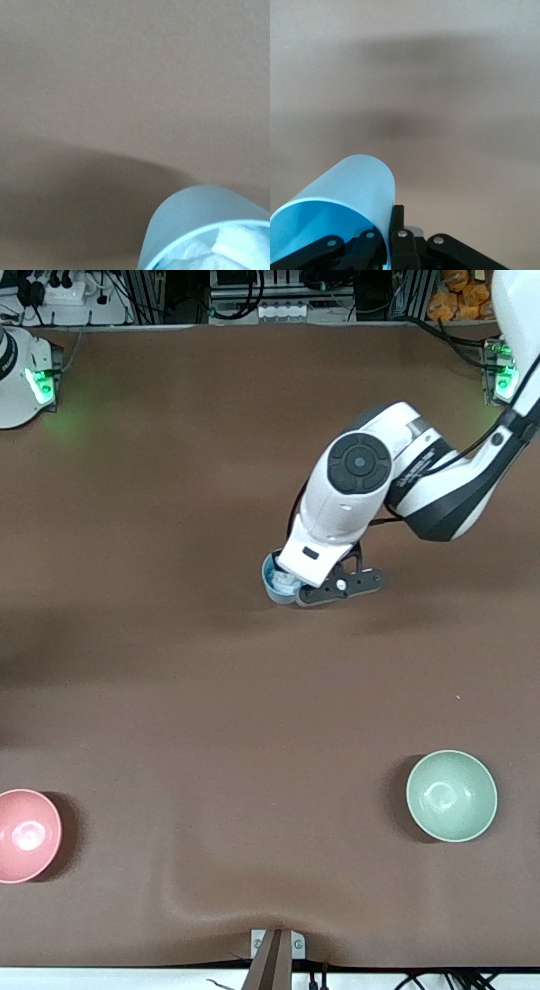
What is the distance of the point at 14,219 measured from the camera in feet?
0.805

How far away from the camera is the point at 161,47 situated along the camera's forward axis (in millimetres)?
225

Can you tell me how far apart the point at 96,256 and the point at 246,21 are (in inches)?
6.27

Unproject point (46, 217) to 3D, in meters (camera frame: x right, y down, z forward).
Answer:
(-0.051, 0.048, 0.246)

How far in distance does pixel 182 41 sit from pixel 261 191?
0.323 ft

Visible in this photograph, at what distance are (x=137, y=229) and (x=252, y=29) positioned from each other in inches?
5.11

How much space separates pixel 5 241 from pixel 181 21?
15.9 cm

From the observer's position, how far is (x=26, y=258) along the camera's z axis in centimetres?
25.1

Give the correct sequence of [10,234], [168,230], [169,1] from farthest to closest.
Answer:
[10,234], [169,1], [168,230]

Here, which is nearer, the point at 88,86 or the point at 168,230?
the point at 168,230

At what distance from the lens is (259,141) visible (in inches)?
9.36

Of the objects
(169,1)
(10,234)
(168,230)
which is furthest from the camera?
(10,234)

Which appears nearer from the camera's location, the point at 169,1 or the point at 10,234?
the point at 169,1

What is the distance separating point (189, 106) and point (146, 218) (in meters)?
0.070

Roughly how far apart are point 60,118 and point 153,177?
0.202ft

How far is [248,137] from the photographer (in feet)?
0.778

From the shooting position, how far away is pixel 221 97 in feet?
0.760

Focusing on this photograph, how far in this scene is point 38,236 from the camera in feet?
0.815

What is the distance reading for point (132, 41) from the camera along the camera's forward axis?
8.81 inches

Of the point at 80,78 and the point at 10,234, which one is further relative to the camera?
the point at 10,234

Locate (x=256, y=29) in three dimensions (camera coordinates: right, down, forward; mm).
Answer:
(65, -56, 223)

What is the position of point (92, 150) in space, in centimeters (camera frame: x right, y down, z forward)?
(-2.3, 0.9, 23.7)

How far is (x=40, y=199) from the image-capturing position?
0.243 metres
